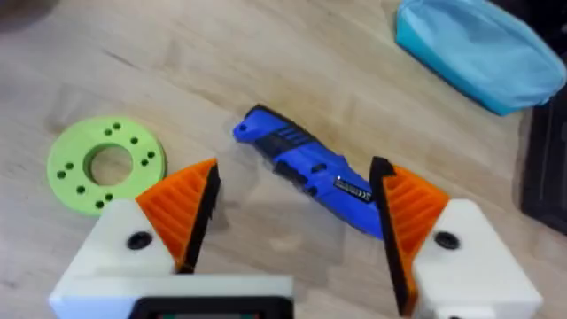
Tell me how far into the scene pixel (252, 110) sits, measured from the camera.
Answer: That's 314 millimeters.
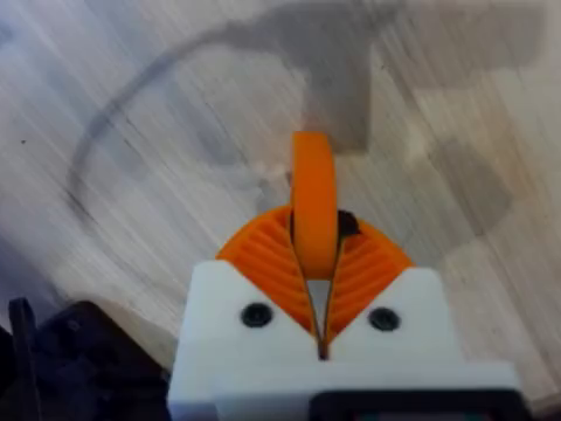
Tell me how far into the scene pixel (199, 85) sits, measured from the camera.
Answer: That's 237 millimeters.
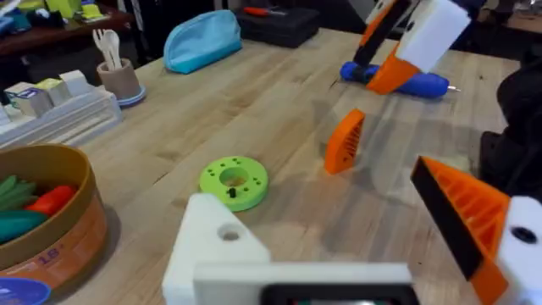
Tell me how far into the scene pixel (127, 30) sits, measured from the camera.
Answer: That's 2850 millimeters.
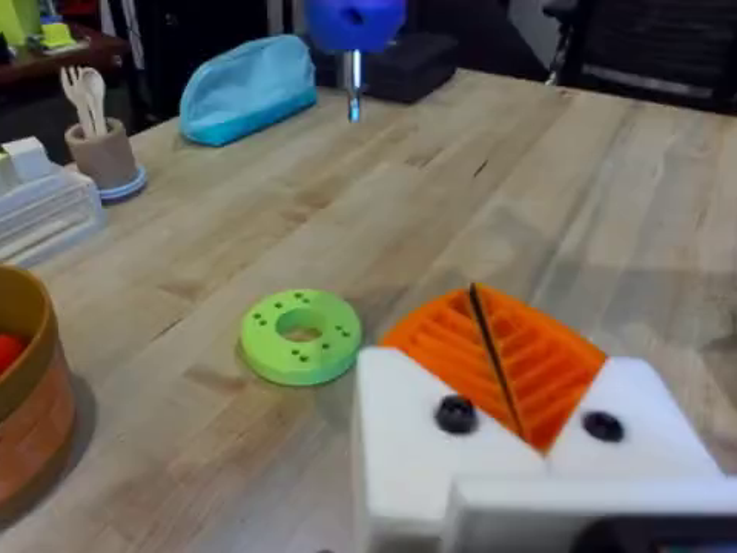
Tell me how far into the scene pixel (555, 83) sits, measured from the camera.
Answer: That's 1822 millimeters.
